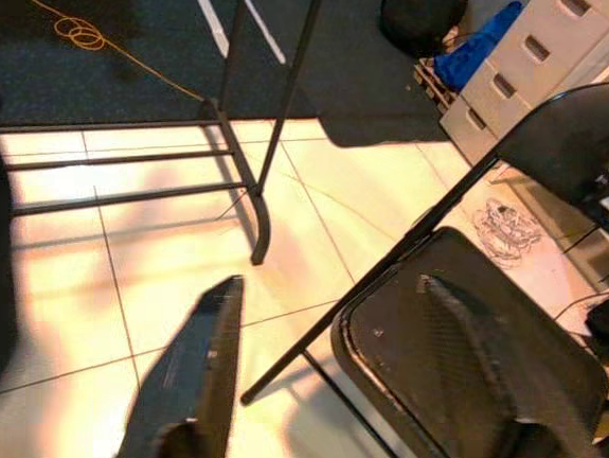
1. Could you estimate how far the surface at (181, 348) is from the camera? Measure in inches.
around 3.3 inches
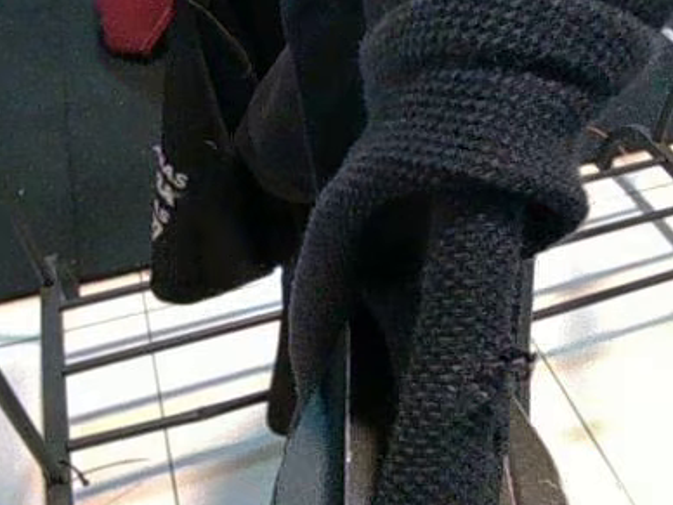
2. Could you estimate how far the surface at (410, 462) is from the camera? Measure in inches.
around 2.5 inches
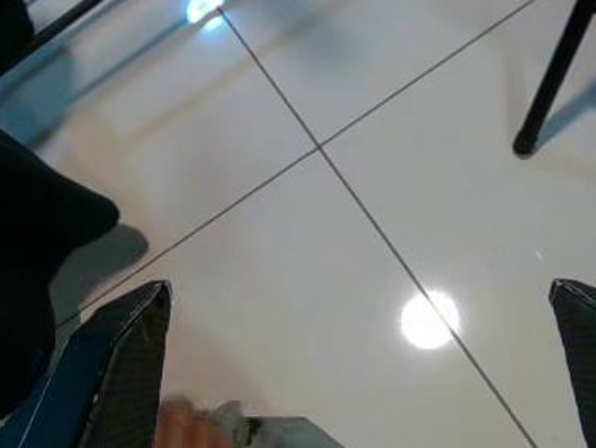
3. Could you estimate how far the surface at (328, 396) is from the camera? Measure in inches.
around 28.2 inches
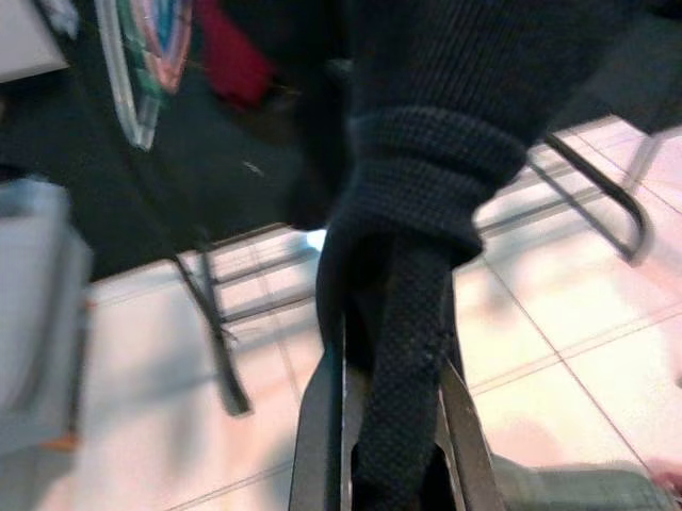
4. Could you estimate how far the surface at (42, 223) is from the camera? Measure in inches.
around 35.3 inches
